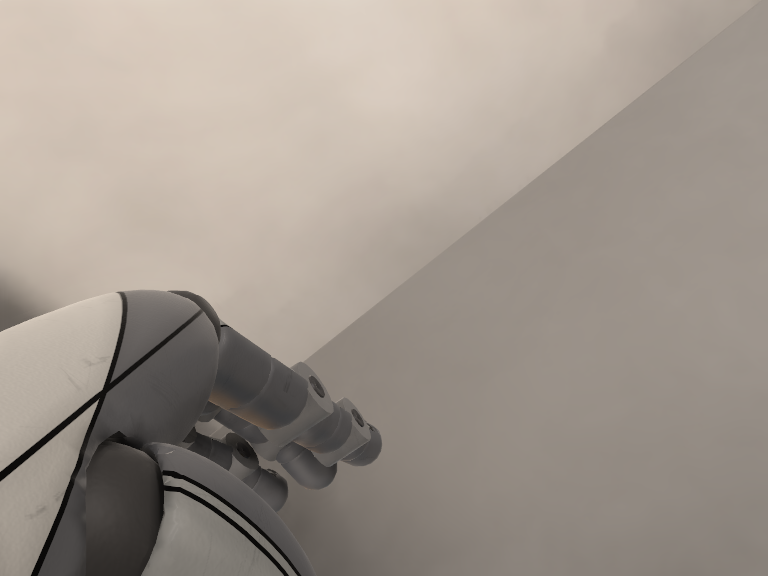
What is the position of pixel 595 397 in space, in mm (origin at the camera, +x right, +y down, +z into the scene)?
(138, 71, 429)

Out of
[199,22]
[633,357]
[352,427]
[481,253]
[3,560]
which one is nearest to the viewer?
[3,560]

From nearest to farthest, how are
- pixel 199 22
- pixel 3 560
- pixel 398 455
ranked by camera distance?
pixel 3 560 → pixel 398 455 → pixel 199 22

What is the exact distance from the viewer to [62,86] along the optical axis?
2.452ft

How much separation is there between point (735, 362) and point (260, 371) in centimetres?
33.8

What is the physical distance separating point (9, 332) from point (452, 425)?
1.344ft

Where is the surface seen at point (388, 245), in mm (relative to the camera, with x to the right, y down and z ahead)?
(7, -65, 1006)

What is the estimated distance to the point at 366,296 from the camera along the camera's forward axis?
1043 millimetres

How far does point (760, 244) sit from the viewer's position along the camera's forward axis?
0.43 m

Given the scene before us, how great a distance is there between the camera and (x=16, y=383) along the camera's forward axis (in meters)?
0.08

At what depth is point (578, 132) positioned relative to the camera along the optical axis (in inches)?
39.85

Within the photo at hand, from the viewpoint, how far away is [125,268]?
34.87 inches

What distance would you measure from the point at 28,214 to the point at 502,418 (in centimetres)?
65.2

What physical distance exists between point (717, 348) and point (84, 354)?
0.40 metres

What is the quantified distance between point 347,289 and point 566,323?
57.7 centimetres

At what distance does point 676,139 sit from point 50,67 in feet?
2.14

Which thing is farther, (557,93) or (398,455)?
(557,93)

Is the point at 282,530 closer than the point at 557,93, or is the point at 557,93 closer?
the point at 282,530

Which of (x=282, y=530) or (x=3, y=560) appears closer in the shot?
(x=3, y=560)

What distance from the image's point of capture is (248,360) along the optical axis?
150 millimetres

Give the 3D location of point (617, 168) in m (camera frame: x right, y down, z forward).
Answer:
(0.195, -0.100, 0.548)

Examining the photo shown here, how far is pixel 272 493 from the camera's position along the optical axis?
21.5cm

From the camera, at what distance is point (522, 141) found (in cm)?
98.7
